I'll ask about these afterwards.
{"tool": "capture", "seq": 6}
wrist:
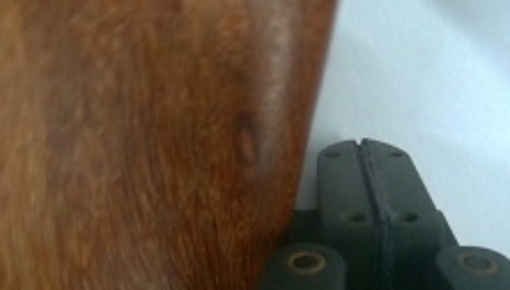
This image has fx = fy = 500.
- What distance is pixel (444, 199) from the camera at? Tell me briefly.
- Its depth is about 112 millimetres.
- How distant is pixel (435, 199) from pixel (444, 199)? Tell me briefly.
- Roughly 2 millimetres.
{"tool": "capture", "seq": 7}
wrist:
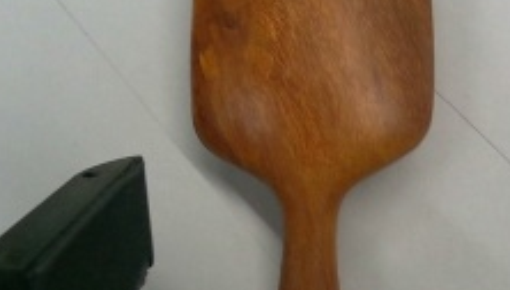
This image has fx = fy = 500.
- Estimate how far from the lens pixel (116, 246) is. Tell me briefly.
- About 85 millimetres from the camera.
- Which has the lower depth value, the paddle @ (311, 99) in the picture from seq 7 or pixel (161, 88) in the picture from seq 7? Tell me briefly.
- Looks like the paddle @ (311, 99) in the picture from seq 7.
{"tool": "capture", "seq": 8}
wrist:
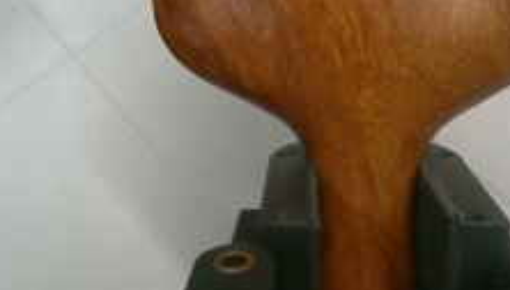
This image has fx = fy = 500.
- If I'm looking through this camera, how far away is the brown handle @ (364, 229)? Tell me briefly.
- Looks like 81 millimetres.
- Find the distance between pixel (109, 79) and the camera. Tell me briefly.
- 265 millimetres from the camera.
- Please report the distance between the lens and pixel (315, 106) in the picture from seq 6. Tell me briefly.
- It's about 108 millimetres away.
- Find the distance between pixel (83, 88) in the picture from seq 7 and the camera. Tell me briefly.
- It's about 219 millimetres away.
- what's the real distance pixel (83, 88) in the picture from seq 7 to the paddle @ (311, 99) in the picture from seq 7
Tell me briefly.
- That's roughly 109 millimetres.
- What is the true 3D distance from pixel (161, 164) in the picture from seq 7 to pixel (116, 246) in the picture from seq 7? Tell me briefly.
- Somewhere around 119 millimetres.
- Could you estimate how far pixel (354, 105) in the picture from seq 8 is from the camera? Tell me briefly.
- Roughly 80 millimetres from the viewpoint.
